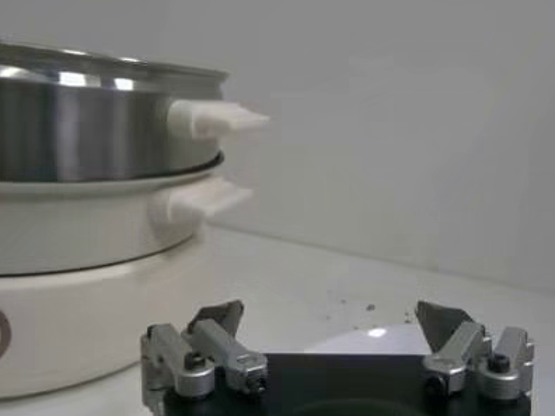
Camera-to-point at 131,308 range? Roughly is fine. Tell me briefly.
Looks like 33 centimeters.
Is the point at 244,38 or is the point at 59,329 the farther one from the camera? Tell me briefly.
The point at 244,38 is further.
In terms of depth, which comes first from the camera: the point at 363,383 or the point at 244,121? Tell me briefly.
I'd say the point at 363,383.
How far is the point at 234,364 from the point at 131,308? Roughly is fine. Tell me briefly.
I'd say 20 centimeters.
